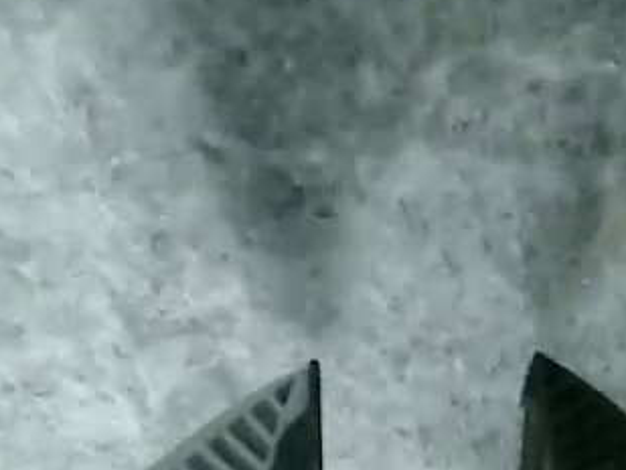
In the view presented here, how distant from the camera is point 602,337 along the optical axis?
137mm

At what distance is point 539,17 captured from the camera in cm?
10.9

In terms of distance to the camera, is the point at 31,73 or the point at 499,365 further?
the point at 499,365

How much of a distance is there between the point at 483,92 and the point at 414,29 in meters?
0.01

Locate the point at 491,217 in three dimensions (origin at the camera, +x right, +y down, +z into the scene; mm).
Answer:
(25, -2, 125)

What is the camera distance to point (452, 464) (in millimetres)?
154

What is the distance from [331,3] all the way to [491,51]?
0.067ft

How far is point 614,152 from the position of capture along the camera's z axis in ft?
0.39

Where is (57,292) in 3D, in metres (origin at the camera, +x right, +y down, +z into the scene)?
(-0.036, 0.008, 0.134)

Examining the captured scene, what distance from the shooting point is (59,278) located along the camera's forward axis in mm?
133

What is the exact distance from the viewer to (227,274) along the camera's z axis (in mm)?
132

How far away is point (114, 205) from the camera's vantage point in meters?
0.13

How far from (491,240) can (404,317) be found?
18 millimetres

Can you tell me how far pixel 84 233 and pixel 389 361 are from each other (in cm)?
4.9

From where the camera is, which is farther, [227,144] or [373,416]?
[373,416]

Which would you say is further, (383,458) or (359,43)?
(383,458)

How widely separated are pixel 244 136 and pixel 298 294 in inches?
1.05

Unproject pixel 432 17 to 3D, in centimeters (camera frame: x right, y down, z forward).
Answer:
(1.4, -2.6, 10.9)

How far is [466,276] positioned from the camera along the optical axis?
0.430 feet

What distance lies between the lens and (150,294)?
13.4cm
